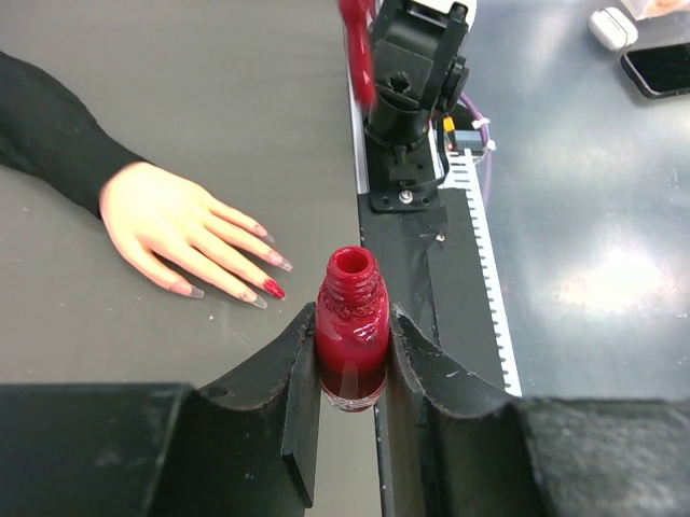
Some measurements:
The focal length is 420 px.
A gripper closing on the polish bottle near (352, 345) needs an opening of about 0.019 m.
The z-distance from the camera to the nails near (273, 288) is 0.363 m.
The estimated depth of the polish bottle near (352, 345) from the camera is 0.104 m.
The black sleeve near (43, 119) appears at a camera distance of 0.353 m.
